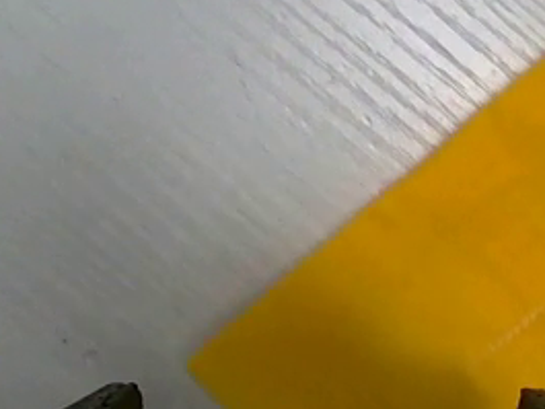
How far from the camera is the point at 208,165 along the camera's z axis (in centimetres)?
17.5

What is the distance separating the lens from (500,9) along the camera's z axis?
0.17 meters

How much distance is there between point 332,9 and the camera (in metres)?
0.17

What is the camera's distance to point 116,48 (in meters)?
0.18

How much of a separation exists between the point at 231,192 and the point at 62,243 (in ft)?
0.12

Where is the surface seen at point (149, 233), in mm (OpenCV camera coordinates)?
(-26, 7, 177)

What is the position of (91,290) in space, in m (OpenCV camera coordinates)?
(-0.039, 0.019, 0.178)

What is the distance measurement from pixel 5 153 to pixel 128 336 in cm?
4.6

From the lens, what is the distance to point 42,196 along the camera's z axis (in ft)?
0.58

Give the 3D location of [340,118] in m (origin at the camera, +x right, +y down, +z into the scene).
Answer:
(0.015, -0.018, 0.173)

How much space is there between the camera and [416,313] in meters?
0.17

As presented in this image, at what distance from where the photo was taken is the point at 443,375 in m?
0.17

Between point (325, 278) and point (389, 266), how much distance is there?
0.55 inches

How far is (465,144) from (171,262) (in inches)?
2.65

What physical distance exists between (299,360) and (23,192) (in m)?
0.07

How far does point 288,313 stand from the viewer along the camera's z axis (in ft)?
0.57

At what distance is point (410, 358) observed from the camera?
172 mm

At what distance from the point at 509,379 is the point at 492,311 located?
0.051 ft
